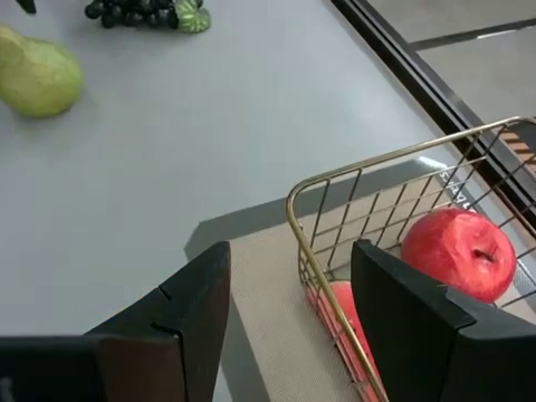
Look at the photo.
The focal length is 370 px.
Input: Counting objects from the left edge of the photo, would the green pear be counted before the red apple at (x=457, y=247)?
A: no B: yes
Output: B
Input: Suppose a toy car drives from the green pear straight to the photo's left side. Does it have to cross the middle of the photo?
A: no B: yes
Output: A
Input: Taking the top-left corner as the origin, which would have the maximum y pixel coordinate, the green pear or the red apple?
A: the green pear B: the red apple
Output: B
Input: Compared with the red apple, does the green pear have more room between it and the photo's bottom edge?
A: yes B: no
Output: A
